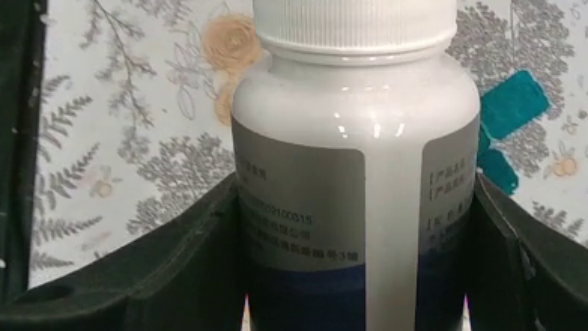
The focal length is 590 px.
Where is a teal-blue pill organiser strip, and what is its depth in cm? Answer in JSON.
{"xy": [515, 112], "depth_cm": 34.9}
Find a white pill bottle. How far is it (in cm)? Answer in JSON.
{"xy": [355, 193], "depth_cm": 10.2}
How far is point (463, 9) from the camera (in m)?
0.400
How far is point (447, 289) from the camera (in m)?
0.120
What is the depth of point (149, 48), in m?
0.365
